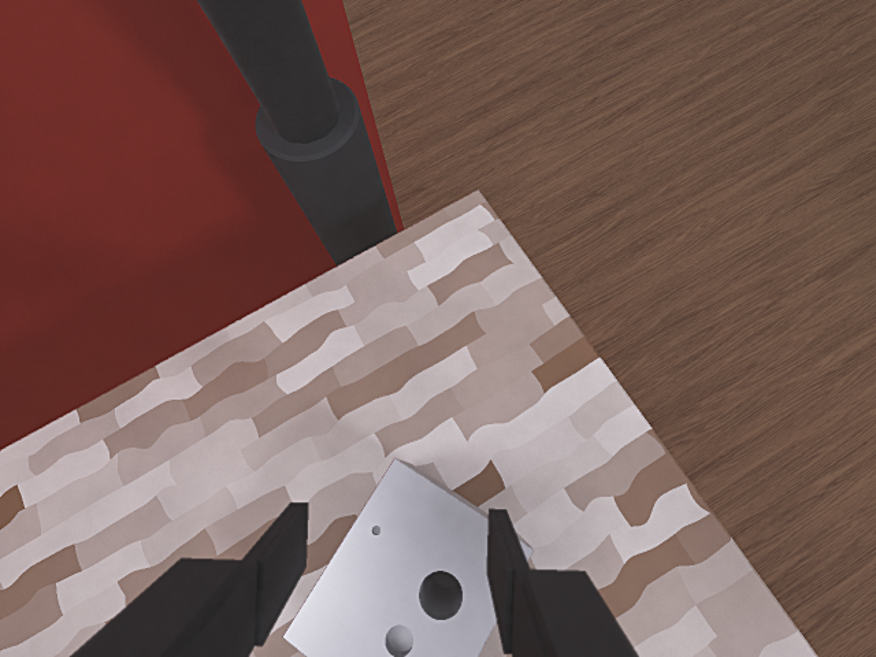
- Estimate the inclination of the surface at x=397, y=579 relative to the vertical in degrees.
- 90 deg
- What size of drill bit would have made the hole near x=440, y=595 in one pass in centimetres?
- 2.1 centimeters
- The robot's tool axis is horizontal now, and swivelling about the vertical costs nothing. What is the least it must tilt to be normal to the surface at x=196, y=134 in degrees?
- 0 deg
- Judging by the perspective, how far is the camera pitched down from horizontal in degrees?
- 71 deg
